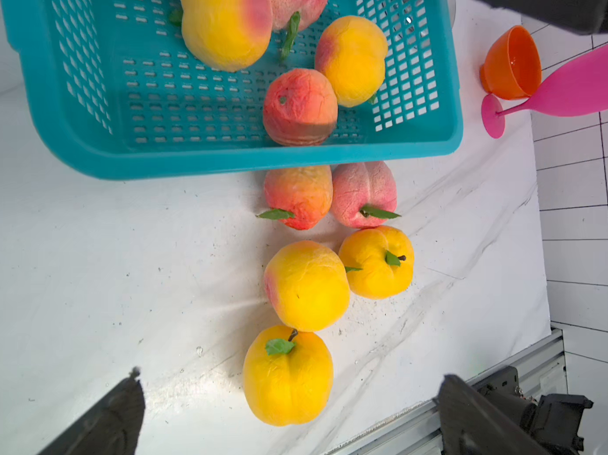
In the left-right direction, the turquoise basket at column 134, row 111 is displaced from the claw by 0.125 meters to the left.
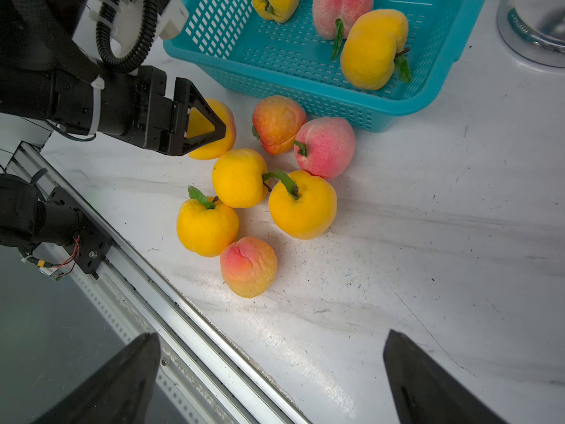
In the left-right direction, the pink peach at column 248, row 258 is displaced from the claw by 0.028 meters to the left.
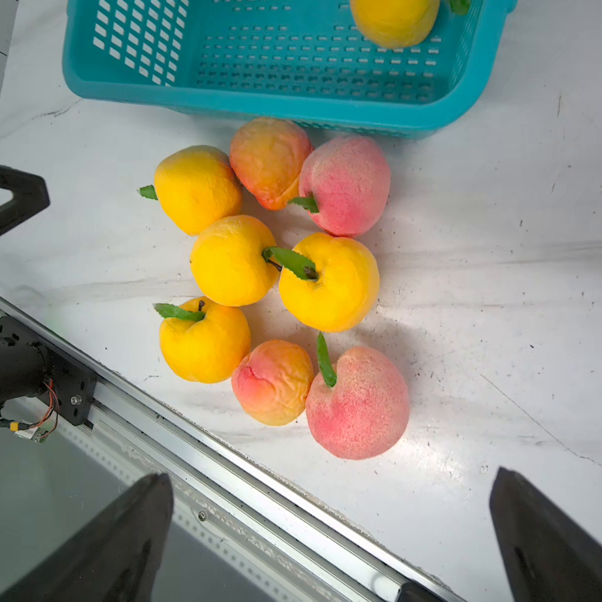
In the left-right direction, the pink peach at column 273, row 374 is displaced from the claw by 0.047 meters to the left.
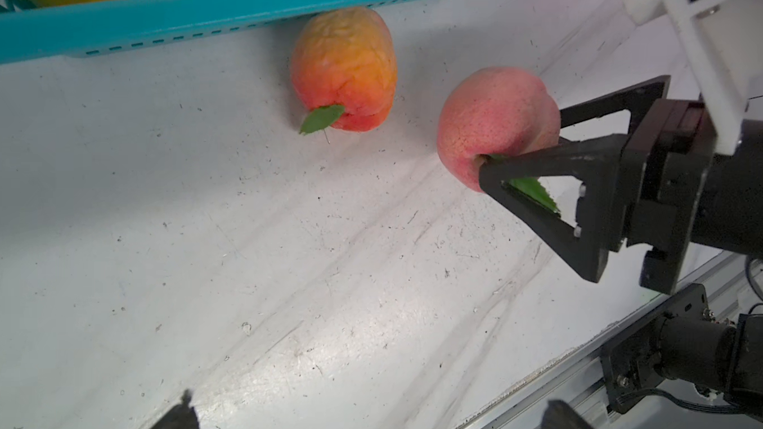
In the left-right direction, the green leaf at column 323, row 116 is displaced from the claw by 0.021 meters to the left.
